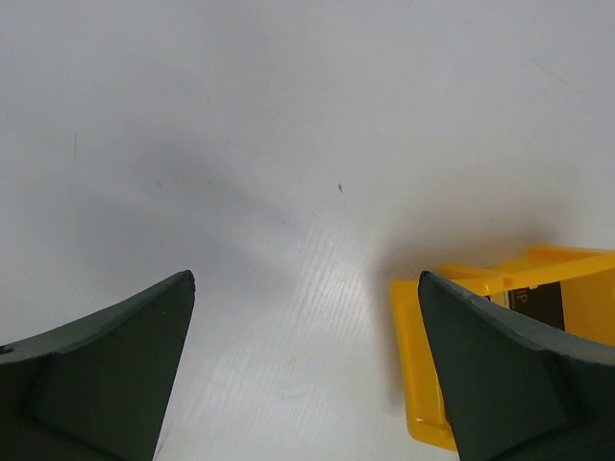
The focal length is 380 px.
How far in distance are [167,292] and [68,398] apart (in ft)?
0.164

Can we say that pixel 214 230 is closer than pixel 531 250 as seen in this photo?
Yes

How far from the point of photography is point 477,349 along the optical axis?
0.323 ft

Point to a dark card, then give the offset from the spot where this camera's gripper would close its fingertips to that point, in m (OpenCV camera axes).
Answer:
[540,303], offset (0.201, 0.041, 0.174)

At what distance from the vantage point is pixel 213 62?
25.9cm

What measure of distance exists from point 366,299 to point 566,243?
190 mm

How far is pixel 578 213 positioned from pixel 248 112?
0.965ft

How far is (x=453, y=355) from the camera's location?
4.51 inches

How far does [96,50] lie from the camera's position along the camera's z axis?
0.244 metres

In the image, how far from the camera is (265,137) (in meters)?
0.269

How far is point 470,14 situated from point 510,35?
0.130 ft

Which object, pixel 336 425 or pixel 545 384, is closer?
pixel 545 384

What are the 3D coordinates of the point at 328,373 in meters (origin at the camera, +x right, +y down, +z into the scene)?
(0.013, 0.104, 0.286)

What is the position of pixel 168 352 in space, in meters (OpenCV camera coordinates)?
(-0.046, 0.038, 0.121)

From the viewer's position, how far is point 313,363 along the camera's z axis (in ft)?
0.930

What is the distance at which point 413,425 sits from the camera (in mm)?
271

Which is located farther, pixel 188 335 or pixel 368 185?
pixel 368 185

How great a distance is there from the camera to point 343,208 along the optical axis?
0.283m
